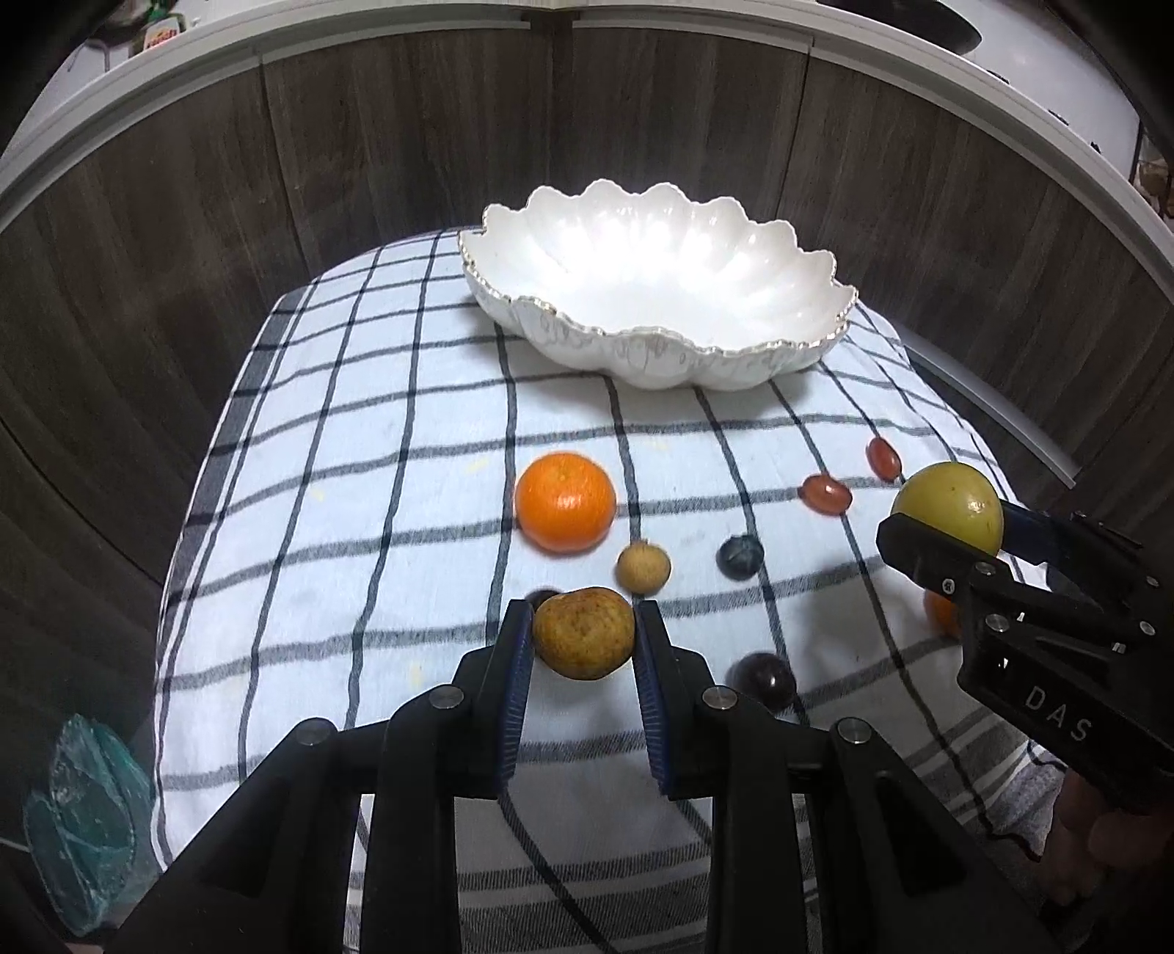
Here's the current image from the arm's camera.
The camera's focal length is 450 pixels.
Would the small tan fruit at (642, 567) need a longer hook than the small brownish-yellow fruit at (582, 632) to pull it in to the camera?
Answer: yes
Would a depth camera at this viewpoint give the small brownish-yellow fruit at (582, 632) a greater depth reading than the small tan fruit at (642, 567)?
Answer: no
